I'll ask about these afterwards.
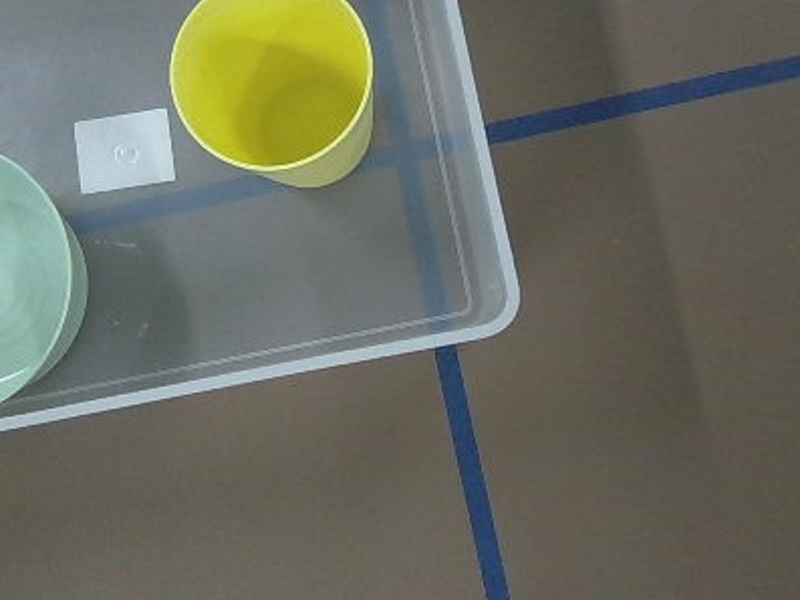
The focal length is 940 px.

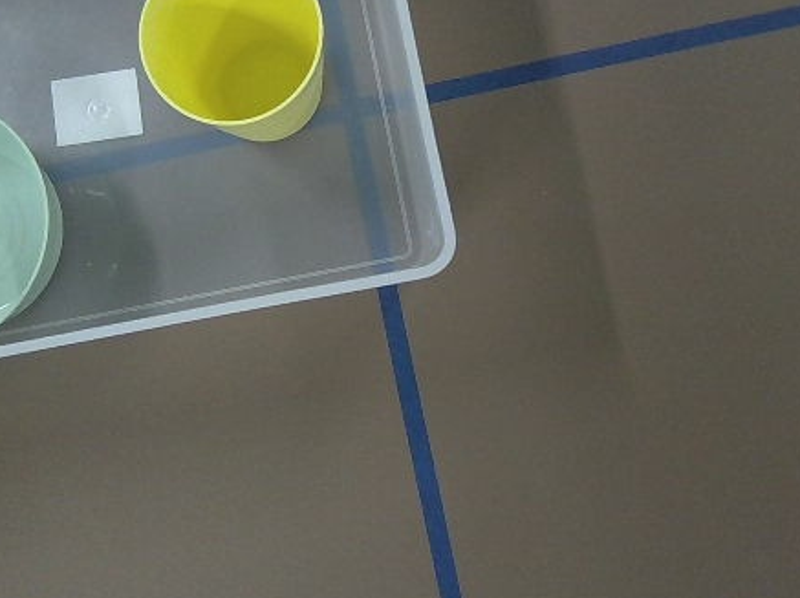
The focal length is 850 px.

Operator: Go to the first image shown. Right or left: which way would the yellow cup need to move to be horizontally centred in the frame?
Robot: Right.
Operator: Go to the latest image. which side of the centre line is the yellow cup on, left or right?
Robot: Left.
